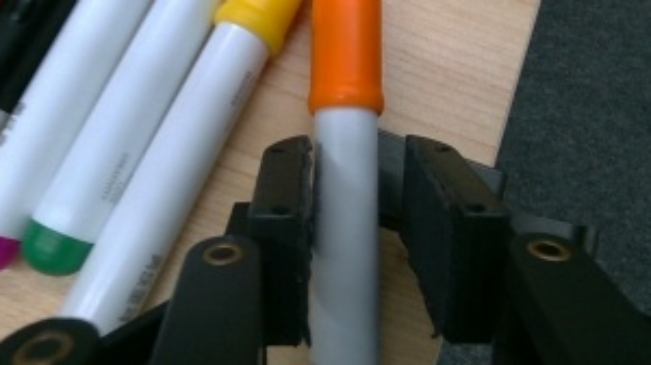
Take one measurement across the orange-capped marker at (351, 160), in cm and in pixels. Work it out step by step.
True size ≈ 1.1 cm
Edges: (317, 160), (376, 160)
Apparent size = 376 − 317 = 59 px
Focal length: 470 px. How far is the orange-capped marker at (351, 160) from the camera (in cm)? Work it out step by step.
Distance = focal length × true size / apparent size = 470 × 1.1 / 59 = 8.8 cm
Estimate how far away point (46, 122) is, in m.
0.10
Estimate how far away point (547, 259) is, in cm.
6.3
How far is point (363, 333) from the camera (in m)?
0.08
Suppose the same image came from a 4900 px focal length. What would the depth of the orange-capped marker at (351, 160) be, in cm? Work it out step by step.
Distance = focal length × true size / apparent size = 4900 × 1.1 / 59 = 91.4 cm
